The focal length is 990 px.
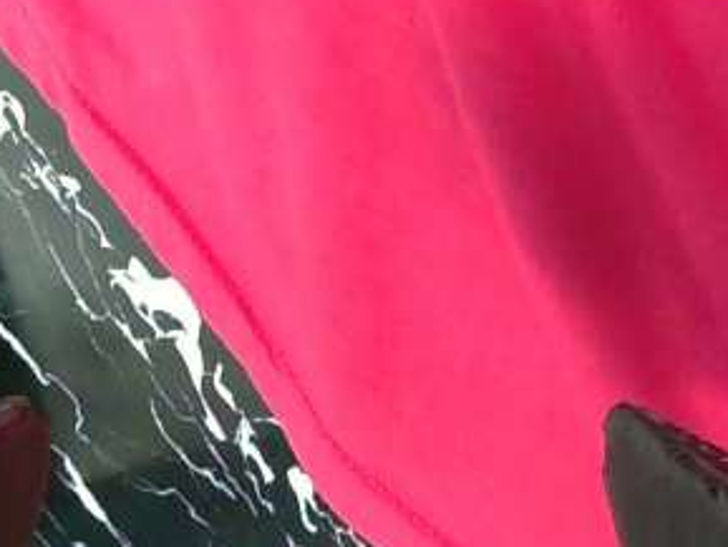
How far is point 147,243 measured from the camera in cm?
24.9

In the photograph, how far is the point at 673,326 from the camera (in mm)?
160

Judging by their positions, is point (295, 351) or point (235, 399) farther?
point (235, 399)

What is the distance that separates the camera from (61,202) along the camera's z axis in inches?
11.30

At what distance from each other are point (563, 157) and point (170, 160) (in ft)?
0.349

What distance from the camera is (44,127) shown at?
278mm

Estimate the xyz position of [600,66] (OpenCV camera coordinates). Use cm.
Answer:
(3.6, -3.1, 15.1)

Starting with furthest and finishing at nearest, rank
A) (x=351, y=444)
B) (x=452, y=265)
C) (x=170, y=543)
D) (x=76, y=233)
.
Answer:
1. (x=170, y=543)
2. (x=76, y=233)
3. (x=351, y=444)
4. (x=452, y=265)

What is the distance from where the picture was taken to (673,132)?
0.147 m

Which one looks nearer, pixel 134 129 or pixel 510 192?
pixel 510 192

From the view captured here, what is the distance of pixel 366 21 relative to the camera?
0.581ft

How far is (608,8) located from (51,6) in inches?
5.84

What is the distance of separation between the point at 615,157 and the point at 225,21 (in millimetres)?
89

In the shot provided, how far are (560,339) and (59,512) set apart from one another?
27.9 centimetres

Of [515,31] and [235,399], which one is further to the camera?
[235,399]

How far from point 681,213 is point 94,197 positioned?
17.4 cm

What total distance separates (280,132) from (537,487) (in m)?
0.088

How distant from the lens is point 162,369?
28.5 centimetres

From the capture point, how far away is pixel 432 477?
0.209m

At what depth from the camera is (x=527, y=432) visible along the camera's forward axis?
188mm

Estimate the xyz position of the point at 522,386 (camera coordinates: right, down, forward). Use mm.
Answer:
(30, 21, 185)

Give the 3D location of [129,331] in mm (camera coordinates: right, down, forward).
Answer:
(-70, 17, 290)

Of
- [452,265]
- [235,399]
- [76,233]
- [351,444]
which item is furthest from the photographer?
[76,233]
